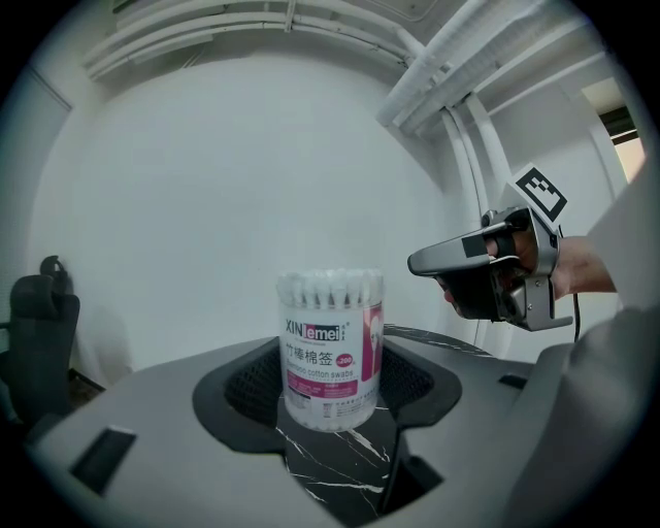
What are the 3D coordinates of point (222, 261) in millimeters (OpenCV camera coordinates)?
(-480, -2, 615)

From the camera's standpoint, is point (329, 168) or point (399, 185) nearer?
point (329, 168)

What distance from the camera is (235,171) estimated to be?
0.627 metres

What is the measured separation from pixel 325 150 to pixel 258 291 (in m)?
0.818

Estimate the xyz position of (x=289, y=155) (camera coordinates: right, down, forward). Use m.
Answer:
(-0.211, -0.552, 0.702)

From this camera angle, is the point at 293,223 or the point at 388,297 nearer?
the point at 293,223

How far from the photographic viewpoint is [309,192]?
73.1cm

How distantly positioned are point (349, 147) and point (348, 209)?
40.6 cm

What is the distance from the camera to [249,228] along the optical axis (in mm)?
649

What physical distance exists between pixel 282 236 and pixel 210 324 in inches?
21.04

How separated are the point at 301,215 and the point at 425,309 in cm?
100.0

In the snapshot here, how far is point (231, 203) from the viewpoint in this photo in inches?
24.63

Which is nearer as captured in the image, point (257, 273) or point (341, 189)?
point (257, 273)

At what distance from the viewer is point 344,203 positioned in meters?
0.787

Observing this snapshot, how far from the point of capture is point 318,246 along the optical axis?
2.426 feet

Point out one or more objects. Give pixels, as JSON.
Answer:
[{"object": "cotton swab tub", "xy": [331, 351]}]

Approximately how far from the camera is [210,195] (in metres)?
0.596

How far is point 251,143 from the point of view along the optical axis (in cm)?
64.4
